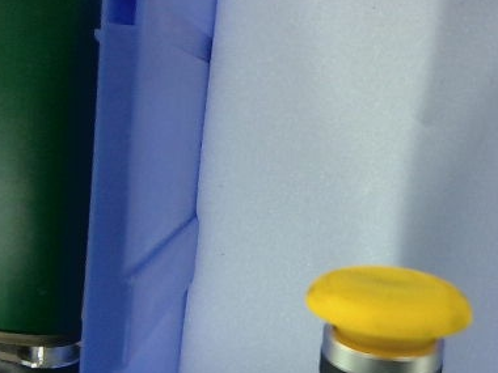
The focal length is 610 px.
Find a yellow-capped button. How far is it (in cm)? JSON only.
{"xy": [388, 312], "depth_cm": 14.2}
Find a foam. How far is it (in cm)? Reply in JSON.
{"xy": [396, 80], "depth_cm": 27.9}
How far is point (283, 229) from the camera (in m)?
0.291
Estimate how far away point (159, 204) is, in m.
0.217
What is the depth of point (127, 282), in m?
0.188
